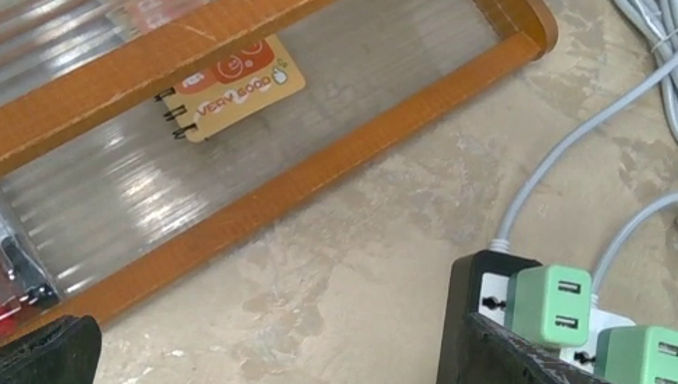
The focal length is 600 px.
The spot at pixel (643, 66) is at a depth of 45.5 centimetres.
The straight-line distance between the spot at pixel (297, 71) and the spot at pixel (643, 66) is 26.5 centimetres.
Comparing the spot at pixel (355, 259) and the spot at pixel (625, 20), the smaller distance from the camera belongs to the spot at pixel (355, 259).
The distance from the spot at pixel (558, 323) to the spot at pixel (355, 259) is 12.2 centimetres.
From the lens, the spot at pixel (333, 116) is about 39.0 centimetres away.
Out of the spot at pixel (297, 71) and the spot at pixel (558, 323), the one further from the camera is the spot at pixel (297, 71).
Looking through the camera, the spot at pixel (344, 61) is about 40.2 centimetres away.
